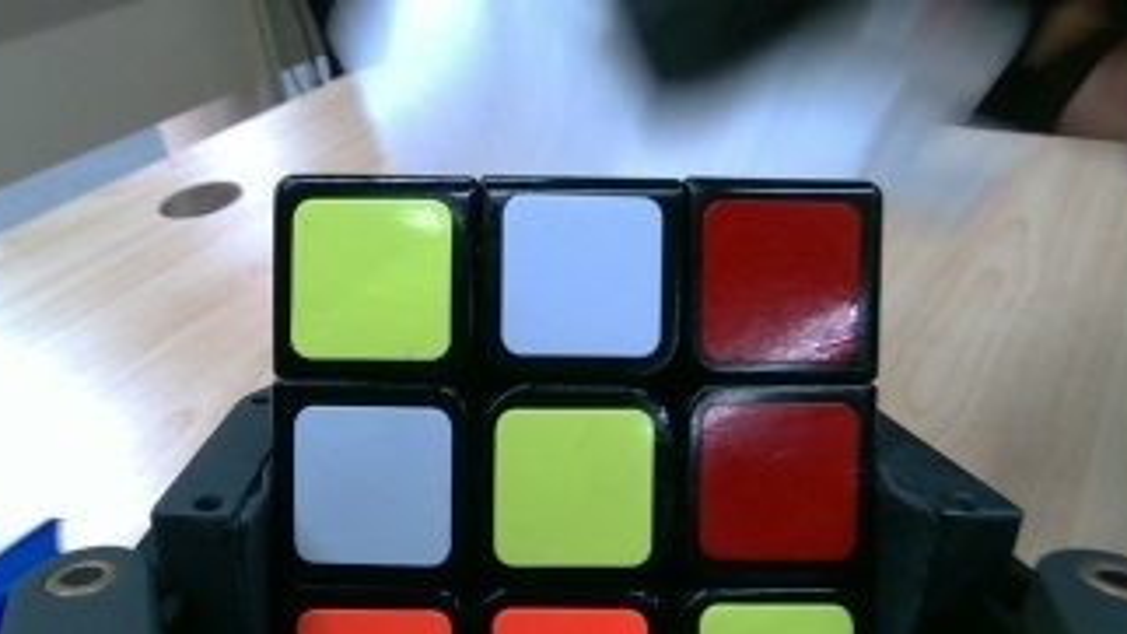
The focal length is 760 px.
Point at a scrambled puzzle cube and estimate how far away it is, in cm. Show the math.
Pixel: (575, 348)
Endpoints: (275, 471), (870, 480)
Span in pixels = sqrt((870 - 275)^2 + (480 - 471)^2) = 595 px
Physical span ≈ 6.2 cm
Distance from the camera = focal length * physical span / span in pixels = 760 * 6.2 / 595 = 7.9 cm
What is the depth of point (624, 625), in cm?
7.8
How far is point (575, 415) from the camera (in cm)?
7.7
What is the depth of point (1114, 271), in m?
0.293
